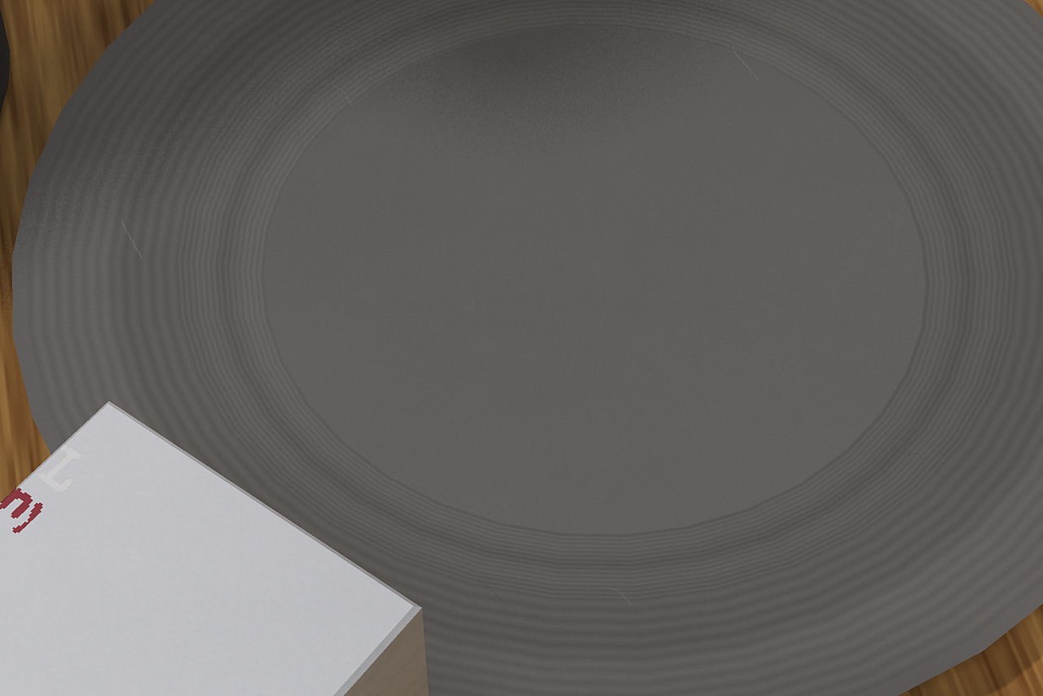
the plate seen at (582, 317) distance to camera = 0.469 metres.
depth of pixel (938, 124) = 0.499 metres.
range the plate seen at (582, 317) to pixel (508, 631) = 0.087 metres.
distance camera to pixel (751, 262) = 0.479 metres.
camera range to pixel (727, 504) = 0.439 metres.
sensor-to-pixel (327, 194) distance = 0.492 metres.
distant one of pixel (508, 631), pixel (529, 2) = Pixel (529, 2).
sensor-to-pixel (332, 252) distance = 0.481 metres.
